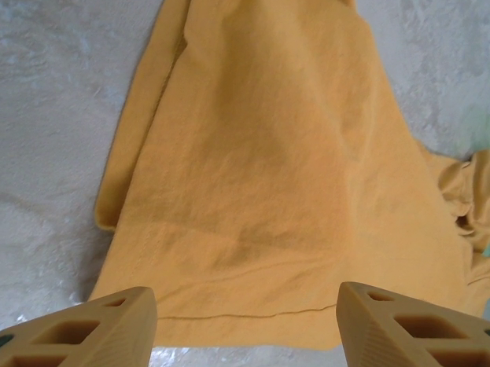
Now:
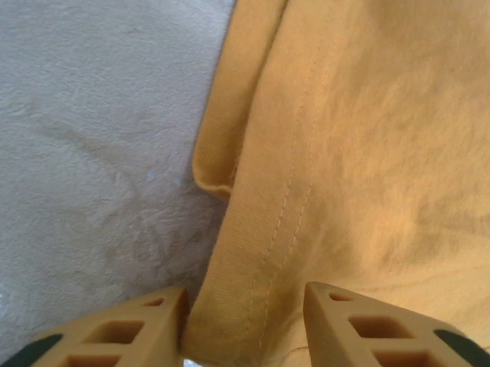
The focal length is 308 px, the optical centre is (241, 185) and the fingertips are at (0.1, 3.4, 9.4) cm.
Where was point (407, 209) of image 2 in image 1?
[232, 232]
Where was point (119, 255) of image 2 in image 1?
[46, 270]
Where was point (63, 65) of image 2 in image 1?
[6, 158]
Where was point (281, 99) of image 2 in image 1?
[153, 168]
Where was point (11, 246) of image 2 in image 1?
out of view
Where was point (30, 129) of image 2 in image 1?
out of view
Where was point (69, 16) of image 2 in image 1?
[11, 128]
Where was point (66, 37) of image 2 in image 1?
[8, 141]
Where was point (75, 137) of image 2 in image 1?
[15, 200]
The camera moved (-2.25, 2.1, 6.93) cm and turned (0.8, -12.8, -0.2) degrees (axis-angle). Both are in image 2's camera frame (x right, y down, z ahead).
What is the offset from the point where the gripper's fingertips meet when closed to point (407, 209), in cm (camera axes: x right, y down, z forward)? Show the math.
In image 1: (232, 232)
Lens distortion: small
Corrected for the turn = (232, 232) rotated by (-0.8, 12.8, 0.2) degrees = (301, 237)
Parallax in x = 301 - 407 = -106 px
Pixels from centre = 301 - 241 = 60 px
Depth = (focal length * move right - pixels from centre * move ahead) / parallax = (308 * (-2.25) - 60 * 6.93) / (-106) = (-693 - 415.8) / (-106) = -1108.8 / (-106) = 10.5 cm
Right of the camera = (x - centre x) * depth / focal length = (407 - 241) * 10.5 / 308 = 5.7 cm
Down from the camera = (y - centre y) * depth / focal length = (209 - 185) * 10.5 / 308 = 0.8 cm
From the fingertips = (right, down, depth) - fingertips = (5.7, 0.8, 10.5) - (0.1, 3.4, 9.4) = (5.6, -2.6, 1.1) cm
Between the fingers? no
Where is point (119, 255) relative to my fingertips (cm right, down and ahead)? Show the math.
In image 1: (46, 270)
Lens distortion: small, but the point shifts too little to triangulate reliably
Estimated depth ~ 8.9 cm
Right of the camera = (x - centre x) * depth / focal length = (119 - 241) * 8.9 / 308 = -3.5 cm
Down from the camera = (y - centre y) * depth / focal length = (255 - 185) * 8.9 / 308 = 2.0 cm
From the fingertips = (right, down, depth) - fingertips = (-3.5, 2.0, 8.9) - (0.1, 3.4, 9.4) = (-3.6, -1.4, -0.5) cm
Between the fingers? maybe
